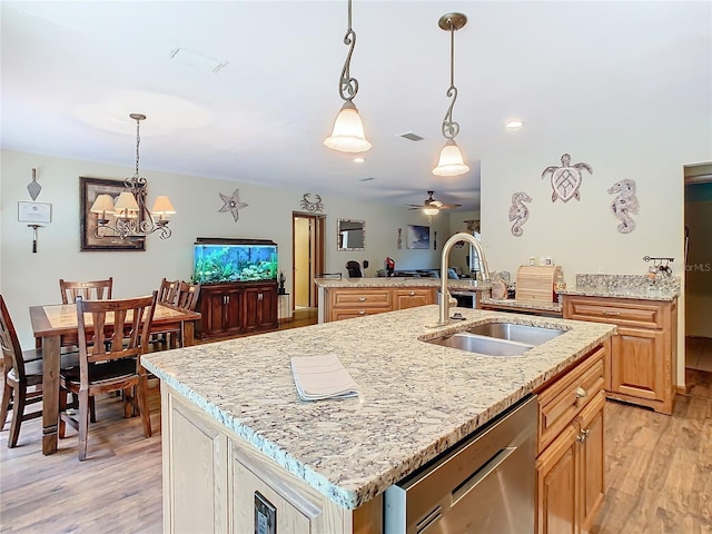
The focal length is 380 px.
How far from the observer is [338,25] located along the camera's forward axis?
1873mm

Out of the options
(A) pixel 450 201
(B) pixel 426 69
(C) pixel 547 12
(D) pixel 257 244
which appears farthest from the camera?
(A) pixel 450 201

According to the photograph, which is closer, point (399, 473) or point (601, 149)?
point (399, 473)

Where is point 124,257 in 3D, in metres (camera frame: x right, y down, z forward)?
(-3.04, -0.12, 5.04)

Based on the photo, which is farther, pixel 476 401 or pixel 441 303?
pixel 441 303

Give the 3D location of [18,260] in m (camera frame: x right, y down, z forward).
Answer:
(-3.78, -0.07, 4.30)

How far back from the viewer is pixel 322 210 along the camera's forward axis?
744cm

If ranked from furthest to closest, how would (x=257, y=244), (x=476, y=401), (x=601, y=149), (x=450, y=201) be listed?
(x=450, y=201)
(x=257, y=244)
(x=601, y=149)
(x=476, y=401)

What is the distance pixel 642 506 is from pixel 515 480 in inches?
58.1

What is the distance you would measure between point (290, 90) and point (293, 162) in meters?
2.20

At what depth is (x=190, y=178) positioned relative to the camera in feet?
18.4

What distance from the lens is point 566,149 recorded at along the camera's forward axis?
385 centimetres

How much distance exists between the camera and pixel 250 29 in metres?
1.91

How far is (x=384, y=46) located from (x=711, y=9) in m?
1.49

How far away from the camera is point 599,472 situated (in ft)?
5.64

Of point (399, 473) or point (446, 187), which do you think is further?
point (446, 187)

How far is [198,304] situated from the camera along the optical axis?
5.44 metres

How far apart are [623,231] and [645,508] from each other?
98.6 inches

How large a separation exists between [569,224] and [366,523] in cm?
398

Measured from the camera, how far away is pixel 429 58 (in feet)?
7.14

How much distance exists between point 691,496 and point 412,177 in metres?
4.66

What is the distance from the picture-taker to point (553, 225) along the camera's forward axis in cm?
399

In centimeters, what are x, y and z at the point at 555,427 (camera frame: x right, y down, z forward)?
(66, 53, 127)
